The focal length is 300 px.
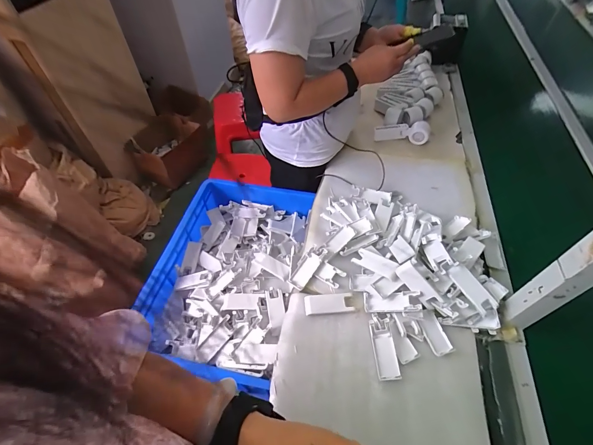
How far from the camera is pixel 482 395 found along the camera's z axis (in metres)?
0.526

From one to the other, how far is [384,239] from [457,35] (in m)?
0.977

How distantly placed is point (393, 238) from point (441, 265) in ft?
0.402

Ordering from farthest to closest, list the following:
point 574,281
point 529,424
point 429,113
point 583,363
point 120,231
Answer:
point 120,231 > point 429,113 > point 583,363 > point 529,424 > point 574,281

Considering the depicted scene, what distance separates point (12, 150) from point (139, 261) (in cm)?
69.8

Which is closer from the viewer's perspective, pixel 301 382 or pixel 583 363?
pixel 301 382

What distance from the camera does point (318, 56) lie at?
2.183ft

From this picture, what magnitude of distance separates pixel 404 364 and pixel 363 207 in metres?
0.362

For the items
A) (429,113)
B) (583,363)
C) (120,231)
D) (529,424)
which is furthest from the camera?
(120,231)

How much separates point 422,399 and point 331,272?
0.276 meters

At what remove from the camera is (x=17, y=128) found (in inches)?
46.94

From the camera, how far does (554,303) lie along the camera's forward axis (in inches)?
19.88

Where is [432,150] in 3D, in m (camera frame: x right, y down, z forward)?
(0.421, -0.224, 0.943)

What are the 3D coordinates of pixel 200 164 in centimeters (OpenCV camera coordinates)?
(-54.5, -33.0, 173.1)

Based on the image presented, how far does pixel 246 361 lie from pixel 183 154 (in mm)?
1417

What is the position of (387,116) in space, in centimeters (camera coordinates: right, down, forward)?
(29.2, -34.3, 98.1)

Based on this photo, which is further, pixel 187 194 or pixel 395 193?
pixel 187 194

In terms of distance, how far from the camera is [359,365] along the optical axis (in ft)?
1.847

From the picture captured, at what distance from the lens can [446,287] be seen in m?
0.602

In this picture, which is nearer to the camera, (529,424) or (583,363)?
(529,424)

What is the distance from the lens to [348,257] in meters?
0.673

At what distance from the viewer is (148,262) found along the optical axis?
156.2 centimetres

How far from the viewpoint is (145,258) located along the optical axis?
1.552 m
